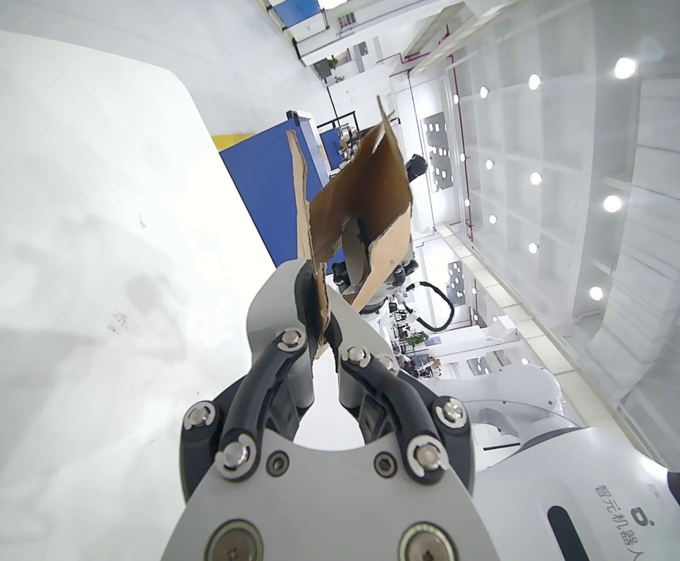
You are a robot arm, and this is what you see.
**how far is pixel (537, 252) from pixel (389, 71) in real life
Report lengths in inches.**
Approximately 229.8 in

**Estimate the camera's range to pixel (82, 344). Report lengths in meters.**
Approximately 0.230 m

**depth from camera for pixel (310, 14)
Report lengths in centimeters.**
Approximately 441.9 cm

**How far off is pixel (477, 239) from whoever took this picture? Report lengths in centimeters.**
Approximately 696.8 cm

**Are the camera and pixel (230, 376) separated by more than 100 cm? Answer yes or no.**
No

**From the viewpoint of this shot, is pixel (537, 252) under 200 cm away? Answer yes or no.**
No

